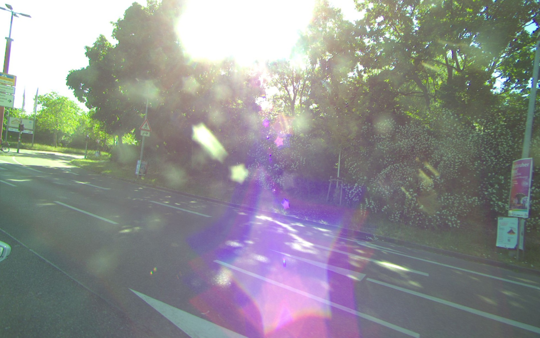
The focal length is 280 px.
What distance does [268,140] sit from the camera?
17.5 meters

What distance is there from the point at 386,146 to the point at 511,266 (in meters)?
7.55

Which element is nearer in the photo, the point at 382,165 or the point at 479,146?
the point at 479,146

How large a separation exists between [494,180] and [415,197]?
293 cm

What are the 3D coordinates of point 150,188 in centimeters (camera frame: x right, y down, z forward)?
(-666, 61, 1524)

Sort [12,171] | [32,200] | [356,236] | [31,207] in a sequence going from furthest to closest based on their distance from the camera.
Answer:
1. [12,171]
2. [356,236]
3. [32,200]
4. [31,207]

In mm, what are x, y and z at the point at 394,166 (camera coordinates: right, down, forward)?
(6092, -495, 13723)

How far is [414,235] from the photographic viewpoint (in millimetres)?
9399

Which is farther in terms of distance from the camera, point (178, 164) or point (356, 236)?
point (178, 164)

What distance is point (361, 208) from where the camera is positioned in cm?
1252

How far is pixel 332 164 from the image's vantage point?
16757 millimetres

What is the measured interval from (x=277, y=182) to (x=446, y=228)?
8.08 m

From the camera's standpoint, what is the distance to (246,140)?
59.2ft

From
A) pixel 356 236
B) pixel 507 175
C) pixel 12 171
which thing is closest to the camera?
pixel 356 236

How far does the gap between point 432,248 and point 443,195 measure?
4.68 metres

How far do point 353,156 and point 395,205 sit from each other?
11.4 feet

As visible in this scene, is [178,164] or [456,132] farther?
[178,164]

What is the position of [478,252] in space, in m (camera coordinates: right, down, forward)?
(6.03, 2.13, 8.08)

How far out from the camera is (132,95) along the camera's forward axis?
1937 cm

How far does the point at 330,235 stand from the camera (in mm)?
8777

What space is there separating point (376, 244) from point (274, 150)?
9.49m

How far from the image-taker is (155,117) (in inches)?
764

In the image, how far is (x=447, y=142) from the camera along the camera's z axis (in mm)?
12202
